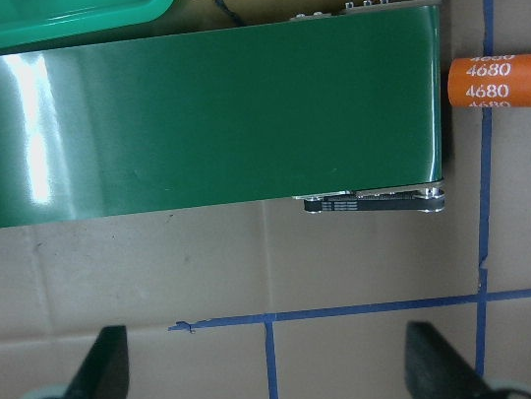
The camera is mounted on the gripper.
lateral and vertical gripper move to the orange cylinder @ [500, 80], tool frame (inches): 9 to the right / 4 up
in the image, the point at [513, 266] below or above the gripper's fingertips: above
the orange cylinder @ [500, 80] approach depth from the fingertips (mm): 245
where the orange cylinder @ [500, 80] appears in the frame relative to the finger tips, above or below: above
